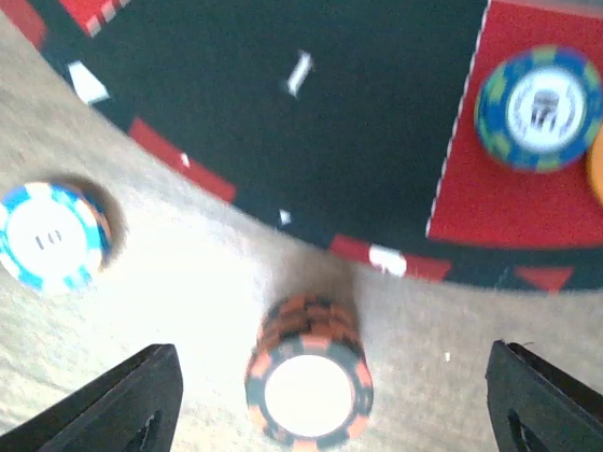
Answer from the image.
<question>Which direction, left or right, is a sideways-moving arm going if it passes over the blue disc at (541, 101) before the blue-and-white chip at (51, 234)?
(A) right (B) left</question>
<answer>B</answer>
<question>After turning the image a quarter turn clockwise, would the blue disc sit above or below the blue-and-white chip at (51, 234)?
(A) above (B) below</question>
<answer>B</answer>
